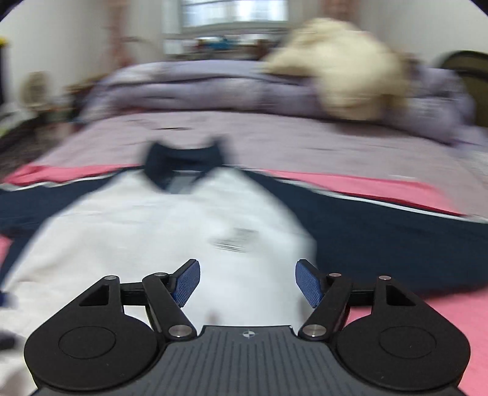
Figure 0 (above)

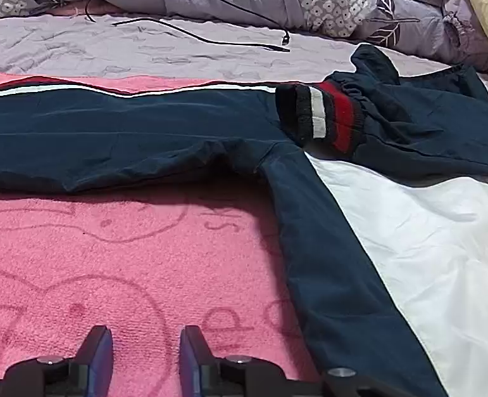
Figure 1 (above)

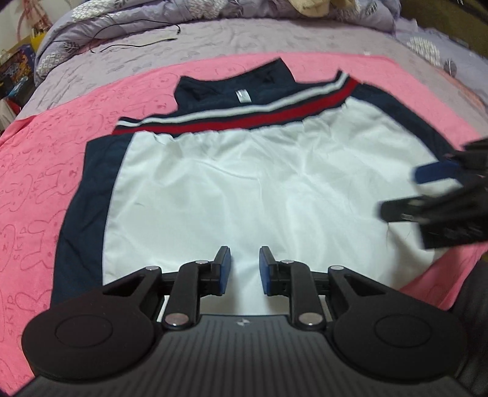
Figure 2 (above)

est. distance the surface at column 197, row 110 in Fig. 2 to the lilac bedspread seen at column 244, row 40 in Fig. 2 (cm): 44.1
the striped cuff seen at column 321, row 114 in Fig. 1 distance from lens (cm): 31.3
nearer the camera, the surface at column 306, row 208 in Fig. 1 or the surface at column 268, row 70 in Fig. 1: surface at column 306, row 208 in Fig. 1
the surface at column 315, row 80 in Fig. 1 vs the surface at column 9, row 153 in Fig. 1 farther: surface at column 315, row 80 in Fig. 1
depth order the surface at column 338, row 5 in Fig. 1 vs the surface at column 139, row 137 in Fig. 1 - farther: surface at column 338, row 5 in Fig. 1
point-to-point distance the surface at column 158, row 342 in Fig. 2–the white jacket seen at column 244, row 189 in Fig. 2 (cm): 14.4
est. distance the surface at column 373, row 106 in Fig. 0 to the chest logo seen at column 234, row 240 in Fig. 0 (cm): 61.3
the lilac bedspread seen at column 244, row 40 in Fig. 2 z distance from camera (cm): 52.4
